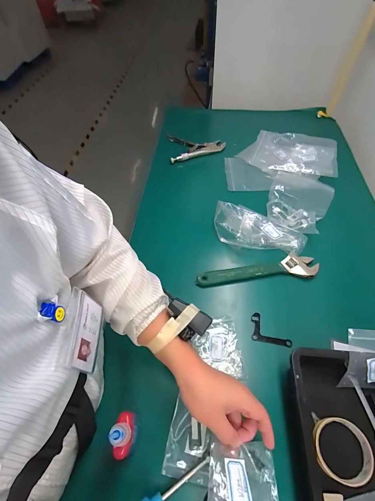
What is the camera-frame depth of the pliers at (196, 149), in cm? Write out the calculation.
Edges: (170, 157), (220, 151)
True size across the line of sight: about 18.8 cm
Apparent size = sqrt((220 - 170)^2 + (157 - 151)^2) = 50 px
Focal length: about 240 px
Distance = focal length * true size / apparent size = 240 * 18.8 / 50 = 90.2 cm
